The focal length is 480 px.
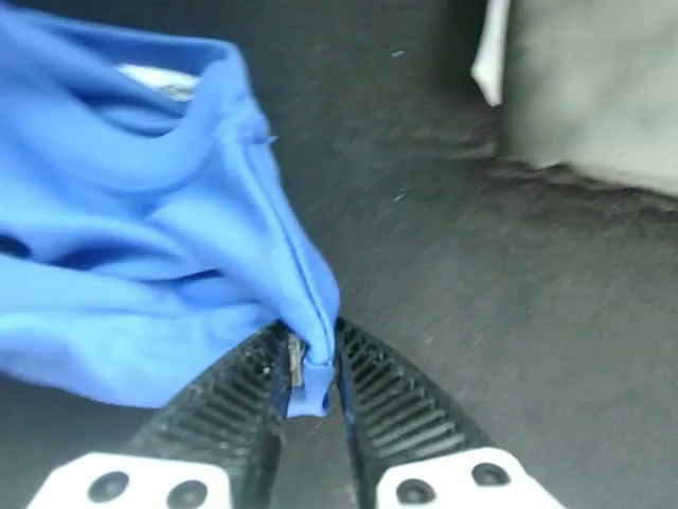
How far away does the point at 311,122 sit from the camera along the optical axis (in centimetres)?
18.4

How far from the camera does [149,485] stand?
73mm

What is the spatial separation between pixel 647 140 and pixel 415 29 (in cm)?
8.7

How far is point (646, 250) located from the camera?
20.1 centimetres

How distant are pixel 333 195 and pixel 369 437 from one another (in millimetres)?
118

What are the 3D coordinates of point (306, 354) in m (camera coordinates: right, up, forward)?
(-0.012, -0.026, 0.124)

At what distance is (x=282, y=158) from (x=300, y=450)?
5.35 inches

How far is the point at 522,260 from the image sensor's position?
0.660ft

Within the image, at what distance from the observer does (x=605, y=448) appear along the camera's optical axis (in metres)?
0.23

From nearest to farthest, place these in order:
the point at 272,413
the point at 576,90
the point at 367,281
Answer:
the point at 272,413 → the point at 576,90 → the point at 367,281

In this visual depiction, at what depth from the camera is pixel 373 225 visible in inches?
7.71

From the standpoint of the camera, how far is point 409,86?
181 mm

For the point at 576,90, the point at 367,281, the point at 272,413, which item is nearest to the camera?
the point at 272,413

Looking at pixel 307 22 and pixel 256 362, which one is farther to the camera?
pixel 307 22

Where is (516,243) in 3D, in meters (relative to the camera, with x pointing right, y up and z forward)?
(0.068, 0.005, 0.199)

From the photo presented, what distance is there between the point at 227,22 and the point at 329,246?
0.300ft

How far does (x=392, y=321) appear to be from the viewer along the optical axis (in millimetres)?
208

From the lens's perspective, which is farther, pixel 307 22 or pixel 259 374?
pixel 307 22

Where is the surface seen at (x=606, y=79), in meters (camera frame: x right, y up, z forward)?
(0.077, 0.053, 0.145)

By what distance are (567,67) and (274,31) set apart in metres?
0.10

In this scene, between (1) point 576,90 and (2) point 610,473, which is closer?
(1) point 576,90

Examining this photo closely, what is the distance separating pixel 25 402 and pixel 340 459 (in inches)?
5.77

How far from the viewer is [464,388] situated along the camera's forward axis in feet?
0.71
